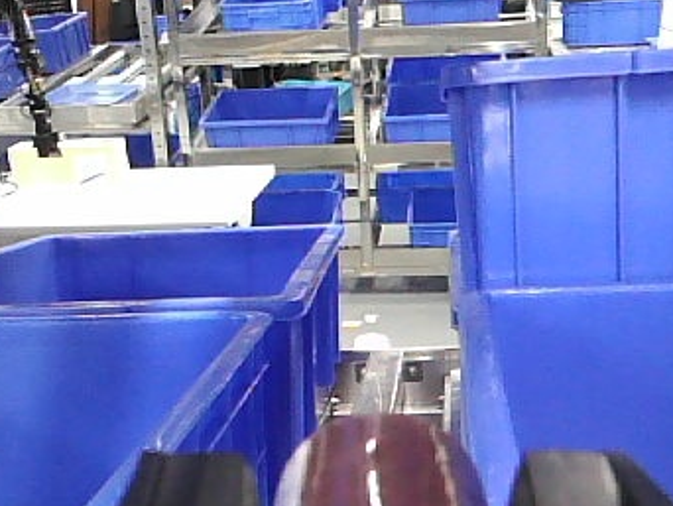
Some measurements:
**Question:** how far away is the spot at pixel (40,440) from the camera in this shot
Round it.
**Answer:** The distance between the lens and the spot at pixel (40,440) is 0.65 meters.

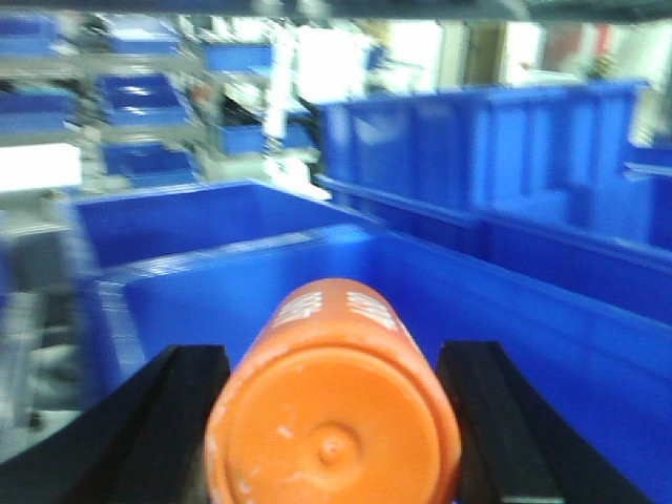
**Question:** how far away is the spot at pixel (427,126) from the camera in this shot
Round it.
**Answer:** The distance between the lens and the spot at pixel (427,126) is 0.73 meters.

